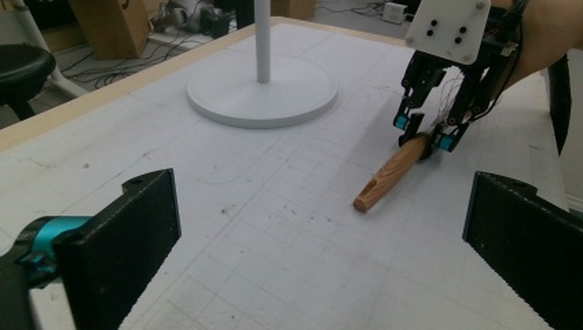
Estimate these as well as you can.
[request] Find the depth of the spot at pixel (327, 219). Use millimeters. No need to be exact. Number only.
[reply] 254
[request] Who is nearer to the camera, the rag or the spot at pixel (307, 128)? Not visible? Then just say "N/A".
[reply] N/A
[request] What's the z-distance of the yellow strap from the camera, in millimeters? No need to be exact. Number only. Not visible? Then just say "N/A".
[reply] N/A
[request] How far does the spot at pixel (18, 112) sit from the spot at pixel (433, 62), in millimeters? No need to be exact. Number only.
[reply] 1298
